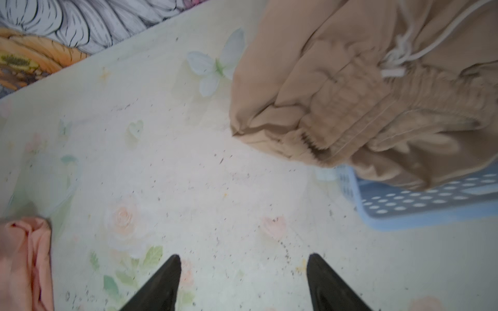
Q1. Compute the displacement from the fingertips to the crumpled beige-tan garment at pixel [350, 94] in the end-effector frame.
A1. right by 3.5 inches; up by 2.8 inches; forward by 3.6 inches

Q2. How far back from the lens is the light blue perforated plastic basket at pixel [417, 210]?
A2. roughly 5.9 inches

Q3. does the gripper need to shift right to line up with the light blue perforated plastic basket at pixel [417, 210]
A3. yes

